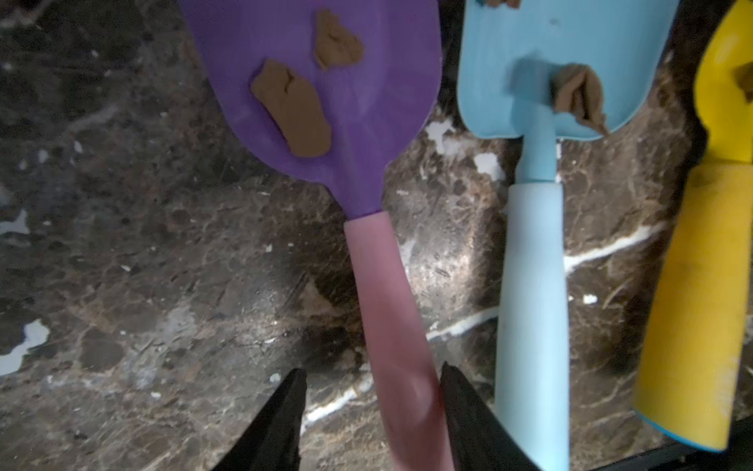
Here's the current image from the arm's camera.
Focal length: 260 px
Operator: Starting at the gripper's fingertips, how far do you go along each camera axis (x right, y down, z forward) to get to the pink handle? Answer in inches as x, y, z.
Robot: 0.2, -1.2, -0.3
